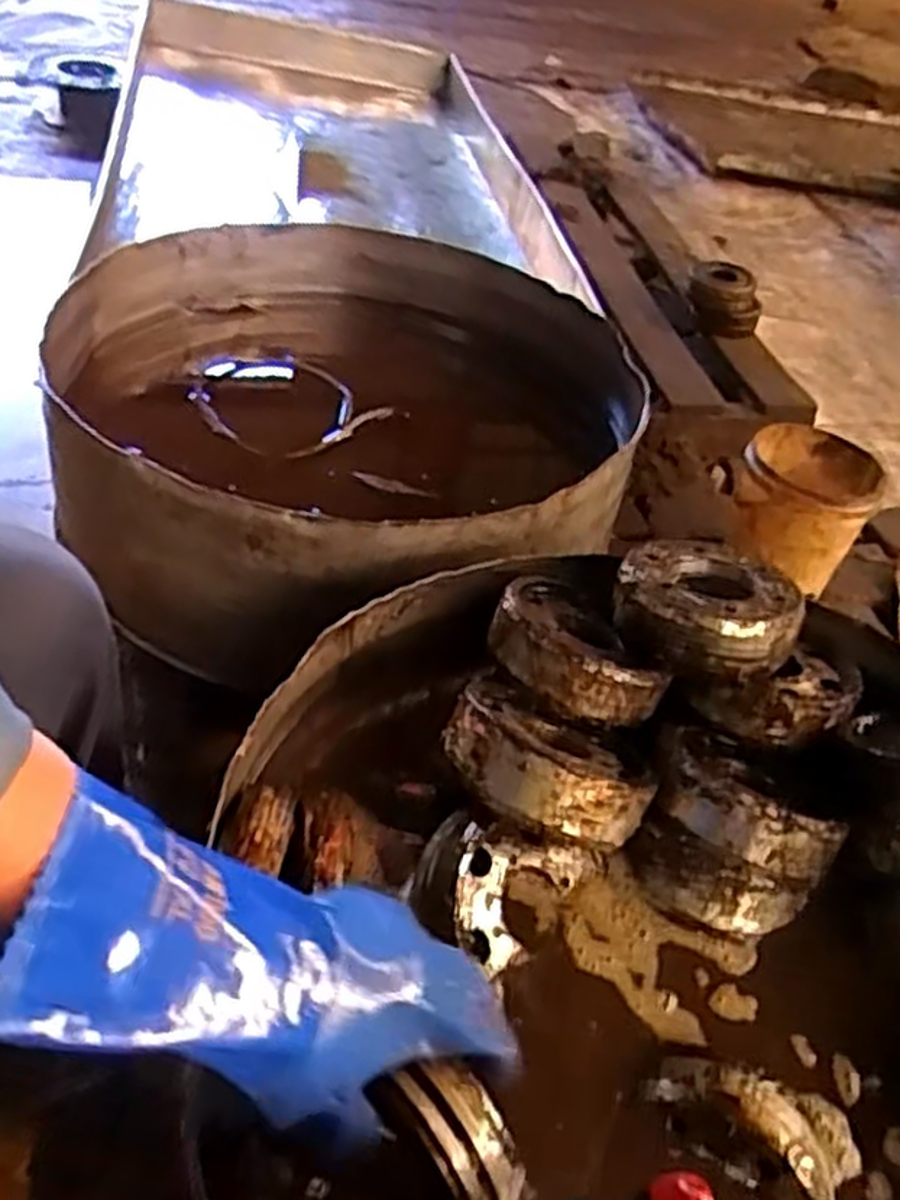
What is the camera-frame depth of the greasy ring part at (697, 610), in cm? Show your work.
Edge pixels: (612, 610), (806, 610)
Actual size across the line of sight ~ 12.9 cm
Size in pixels = 806 - 612 = 194 px
Focal length ~ 980 px
Depth = focal length * actual size / size in pixels = 980 * 12.9 / 194 = 65.2 cm
